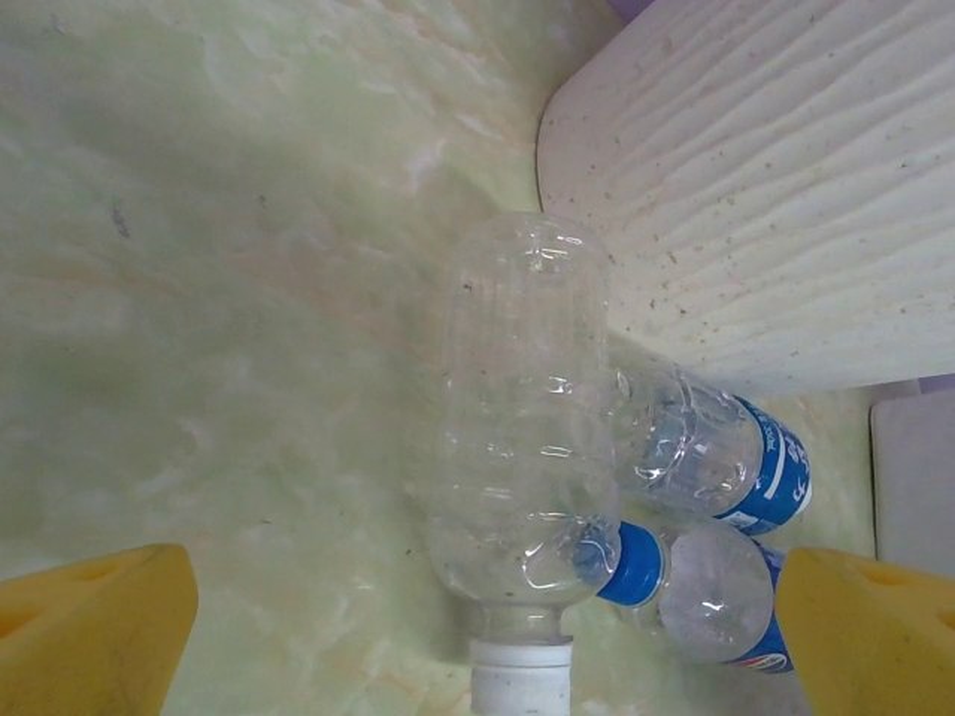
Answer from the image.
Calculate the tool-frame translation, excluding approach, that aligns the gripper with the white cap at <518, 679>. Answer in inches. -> Right by 0.4 inches, down by 3.4 inches.
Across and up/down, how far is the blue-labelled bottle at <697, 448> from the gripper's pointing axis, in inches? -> Right by 3.2 inches, down by 2.7 inches.
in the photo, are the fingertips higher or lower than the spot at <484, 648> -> Higher.
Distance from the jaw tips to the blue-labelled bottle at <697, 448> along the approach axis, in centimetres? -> 11.4 centimetres.
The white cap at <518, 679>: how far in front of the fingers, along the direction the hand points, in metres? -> 0.031 metres.
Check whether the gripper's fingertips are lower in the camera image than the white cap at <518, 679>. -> No.
